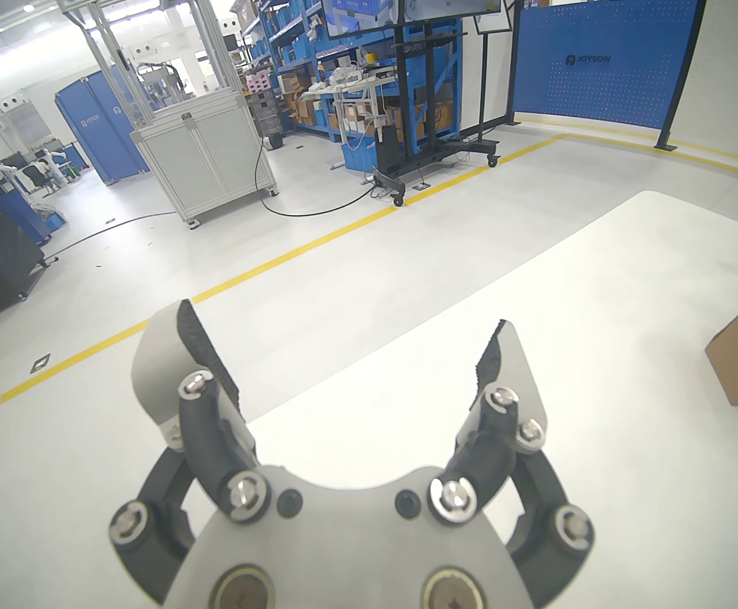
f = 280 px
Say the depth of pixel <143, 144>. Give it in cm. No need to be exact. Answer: approximately 208 cm
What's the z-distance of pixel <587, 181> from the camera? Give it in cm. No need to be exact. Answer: approximately 187 cm
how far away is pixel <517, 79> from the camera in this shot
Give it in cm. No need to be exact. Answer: approximately 278 cm
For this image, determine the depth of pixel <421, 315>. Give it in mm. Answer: approximately 1257 mm
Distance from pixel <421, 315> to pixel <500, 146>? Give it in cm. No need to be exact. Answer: approximately 246 cm
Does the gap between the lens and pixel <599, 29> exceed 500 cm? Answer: no
